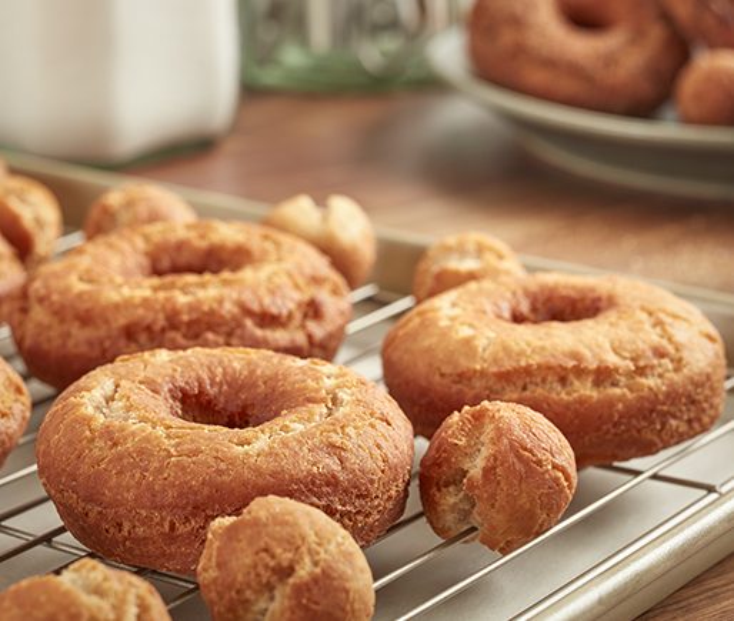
distance camera to the golden brown donut @ <219, 448>	56.1cm
viewer distance to the point at <723, 518>	59.2cm
d(the point at <723, 518>, the golden brown donut @ <219, 448>)	12.2cm
line length the point at <383, 247> to the point at <182, 453>	22.9cm
depth of the point at <383, 247>	77.9cm
range offset the point at <511, 310> behind the point at <182, 453>	10.6cm
